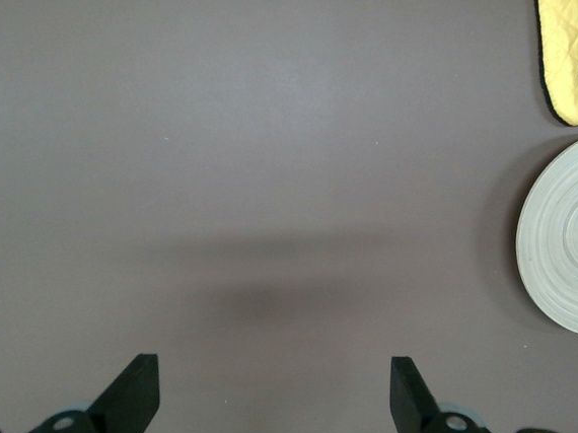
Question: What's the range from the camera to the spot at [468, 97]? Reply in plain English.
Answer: 52.6cm from the camera.

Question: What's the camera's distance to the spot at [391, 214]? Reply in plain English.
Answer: 54.7cm or so.

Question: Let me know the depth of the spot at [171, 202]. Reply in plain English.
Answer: Looks like 53.7cm.

